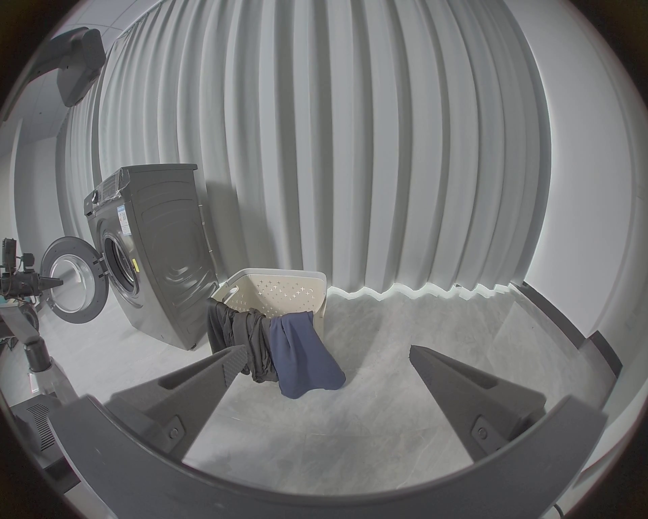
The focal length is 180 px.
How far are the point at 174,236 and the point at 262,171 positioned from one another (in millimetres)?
540

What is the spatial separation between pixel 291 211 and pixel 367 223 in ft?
1.319

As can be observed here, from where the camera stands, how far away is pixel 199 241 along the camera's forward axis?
2.531 ft

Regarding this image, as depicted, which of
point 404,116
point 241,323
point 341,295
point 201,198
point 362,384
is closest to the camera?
point 241,323

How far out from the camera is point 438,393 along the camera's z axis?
0.068m

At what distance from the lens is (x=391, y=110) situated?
643 millimetres

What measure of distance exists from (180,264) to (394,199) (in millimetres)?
1040

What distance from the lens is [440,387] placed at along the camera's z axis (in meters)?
0.068

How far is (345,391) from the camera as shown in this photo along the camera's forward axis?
1.801 ft

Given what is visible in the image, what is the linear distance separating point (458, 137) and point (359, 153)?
547mm

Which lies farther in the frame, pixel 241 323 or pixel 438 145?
pixel 438 145

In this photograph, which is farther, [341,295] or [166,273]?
[341,295]

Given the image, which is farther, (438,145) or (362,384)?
(438,145)

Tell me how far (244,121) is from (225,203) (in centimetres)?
46.8

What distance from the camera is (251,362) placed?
469 mm

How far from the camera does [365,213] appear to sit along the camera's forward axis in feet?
2.872

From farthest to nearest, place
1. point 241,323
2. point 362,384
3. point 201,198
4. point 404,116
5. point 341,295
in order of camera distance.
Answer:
point 341,295
point 201,198
point 404,116
point 362,384
point 241,323

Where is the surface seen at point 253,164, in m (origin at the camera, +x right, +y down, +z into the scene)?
(-0.376, -0.505, 0.835)

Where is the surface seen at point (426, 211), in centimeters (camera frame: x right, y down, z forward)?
(53.0, -24.9, 82.2)

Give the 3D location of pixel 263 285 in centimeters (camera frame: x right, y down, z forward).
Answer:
(-25.9, 11.0, 72.6)

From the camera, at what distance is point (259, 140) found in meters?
0.797

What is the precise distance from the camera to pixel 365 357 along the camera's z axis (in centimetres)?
68.2

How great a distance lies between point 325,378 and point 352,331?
34.6cm
